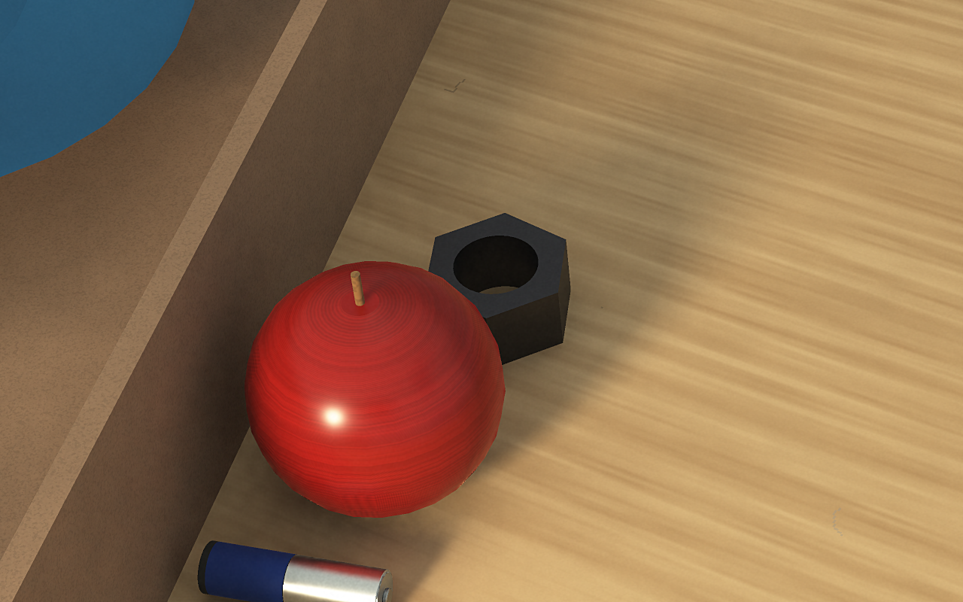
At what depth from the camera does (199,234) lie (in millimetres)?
686

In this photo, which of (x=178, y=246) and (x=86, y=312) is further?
(x=86, y=312)

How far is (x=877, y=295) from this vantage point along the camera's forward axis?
2.470 feet

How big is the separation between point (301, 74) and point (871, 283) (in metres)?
0.176

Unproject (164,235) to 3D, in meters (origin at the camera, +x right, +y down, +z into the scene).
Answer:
(-0.097, -0.020, 0.796)

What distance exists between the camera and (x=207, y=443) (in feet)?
2.320

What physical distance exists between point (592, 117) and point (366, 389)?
0.189m

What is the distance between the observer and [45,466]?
2.394 ft

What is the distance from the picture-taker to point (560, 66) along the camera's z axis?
84.3cm

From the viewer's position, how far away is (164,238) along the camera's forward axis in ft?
2.609

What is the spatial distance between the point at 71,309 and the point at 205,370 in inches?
3.62

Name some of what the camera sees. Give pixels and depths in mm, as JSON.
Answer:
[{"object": "battery", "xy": [287, 576], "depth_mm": 678}]

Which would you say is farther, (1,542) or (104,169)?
(104,169)

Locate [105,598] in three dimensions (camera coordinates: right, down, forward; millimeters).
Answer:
(-94, 75, 652)

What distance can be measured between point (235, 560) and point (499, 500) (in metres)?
0.075

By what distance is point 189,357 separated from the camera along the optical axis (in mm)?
687

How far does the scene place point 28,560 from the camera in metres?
0.608

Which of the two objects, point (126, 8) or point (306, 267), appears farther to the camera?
point (126, 8)
